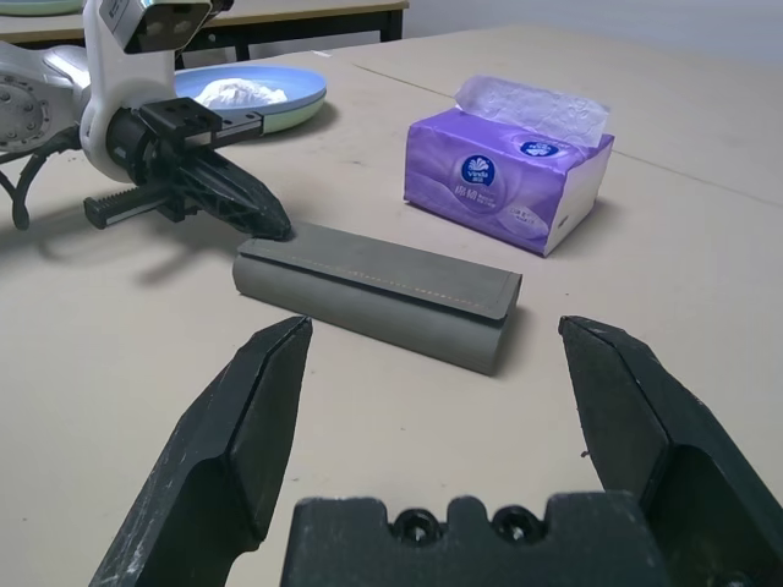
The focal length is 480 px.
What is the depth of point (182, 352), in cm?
24.5
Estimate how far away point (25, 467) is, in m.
0.190
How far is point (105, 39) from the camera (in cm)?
25.3
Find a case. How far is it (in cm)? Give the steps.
Location: (381, 300)
Edges: (240, 245), (508, 326)
Apparent size = √((508 - 240)² + (326 - 245)²) = 280 px
Real size ≈ 15.6 cm
Distance = focal length · real size / apparent size = 480 · 15.6 / 280 = 26.7 cm
